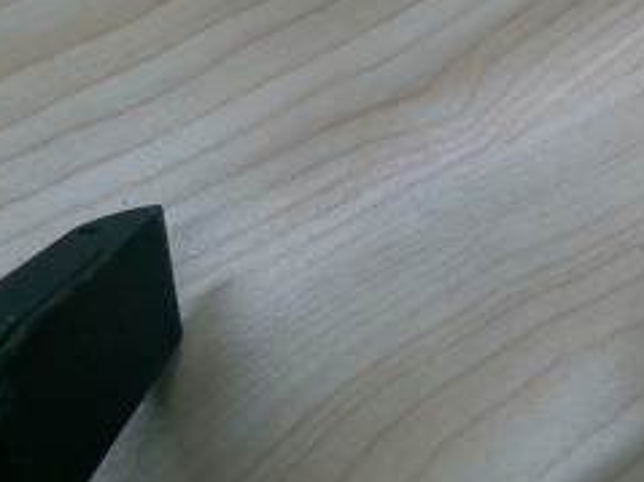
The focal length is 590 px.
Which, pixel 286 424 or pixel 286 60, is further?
pixel 286 60

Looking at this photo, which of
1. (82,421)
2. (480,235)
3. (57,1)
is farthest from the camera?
(57,1)

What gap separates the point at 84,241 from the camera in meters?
0.07

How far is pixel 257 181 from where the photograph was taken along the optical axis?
98 mm

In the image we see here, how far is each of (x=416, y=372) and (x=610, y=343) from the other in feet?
0.09

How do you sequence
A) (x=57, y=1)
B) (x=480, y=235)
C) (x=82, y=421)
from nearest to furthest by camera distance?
(x=82, y=421) → (x=480, y=235) → (x=57, y=1)

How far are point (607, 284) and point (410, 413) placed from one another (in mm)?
35

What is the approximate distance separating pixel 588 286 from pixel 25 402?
0.236 feet

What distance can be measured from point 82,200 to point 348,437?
0.186 feet

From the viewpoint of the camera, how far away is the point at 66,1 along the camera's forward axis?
0.390 ft

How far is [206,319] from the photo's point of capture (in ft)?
0.29

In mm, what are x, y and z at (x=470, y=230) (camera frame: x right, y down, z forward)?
(23, -2, 90)

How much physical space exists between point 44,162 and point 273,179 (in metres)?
0.04

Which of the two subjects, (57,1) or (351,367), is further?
(57,1)

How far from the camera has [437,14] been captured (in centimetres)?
10.8

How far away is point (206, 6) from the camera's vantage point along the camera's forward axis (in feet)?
0.38

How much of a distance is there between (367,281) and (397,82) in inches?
1.48

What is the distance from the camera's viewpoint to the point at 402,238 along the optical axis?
0.297ft

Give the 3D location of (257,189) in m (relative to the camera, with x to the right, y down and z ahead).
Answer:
(-0.010, -0.008, 0.097)

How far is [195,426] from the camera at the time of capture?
0.274 feet

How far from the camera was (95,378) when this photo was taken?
0.220 ft

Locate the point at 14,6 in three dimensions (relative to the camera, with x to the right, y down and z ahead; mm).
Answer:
(-58, -45, 119)
